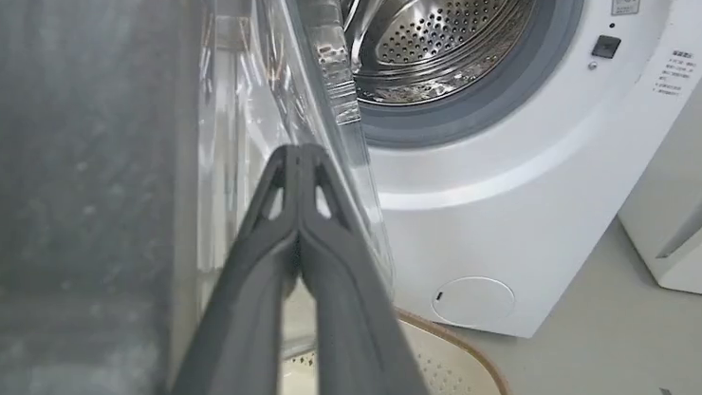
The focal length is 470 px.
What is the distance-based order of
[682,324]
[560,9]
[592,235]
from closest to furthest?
1. [560,9]
2. [592,235]
3. [682,324]

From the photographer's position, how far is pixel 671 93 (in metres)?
0.49

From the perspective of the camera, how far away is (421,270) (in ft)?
2.23

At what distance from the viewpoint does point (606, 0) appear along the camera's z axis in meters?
0.45

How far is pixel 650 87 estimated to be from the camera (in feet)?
1.59

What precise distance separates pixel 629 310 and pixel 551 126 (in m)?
0.52

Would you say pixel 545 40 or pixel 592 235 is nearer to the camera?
pixel 545 40

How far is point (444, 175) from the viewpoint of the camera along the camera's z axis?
1.940ft

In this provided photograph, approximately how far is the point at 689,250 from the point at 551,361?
0.34 metres

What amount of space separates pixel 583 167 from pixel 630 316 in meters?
0.47

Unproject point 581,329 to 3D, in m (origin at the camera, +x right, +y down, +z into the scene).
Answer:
(0.384, 0.219, 0.841)

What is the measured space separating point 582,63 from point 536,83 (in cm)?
4.9

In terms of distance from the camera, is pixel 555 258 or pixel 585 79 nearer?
pixel 585 79

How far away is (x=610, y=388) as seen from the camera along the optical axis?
2.509ft

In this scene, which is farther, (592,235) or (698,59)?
(592,235)

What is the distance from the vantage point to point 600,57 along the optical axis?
1.596 ft

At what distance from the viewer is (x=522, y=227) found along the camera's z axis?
618mm

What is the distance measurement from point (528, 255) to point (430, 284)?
0.459 feet

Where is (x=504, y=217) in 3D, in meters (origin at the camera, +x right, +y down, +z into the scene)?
(0.190, 0.024, 0.609)

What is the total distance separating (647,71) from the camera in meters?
0.47

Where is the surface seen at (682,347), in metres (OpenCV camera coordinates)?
(0.557, 0.250, 0.850)

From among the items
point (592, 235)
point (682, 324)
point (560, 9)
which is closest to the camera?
point (560, 9)

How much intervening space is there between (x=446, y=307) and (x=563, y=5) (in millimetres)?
452
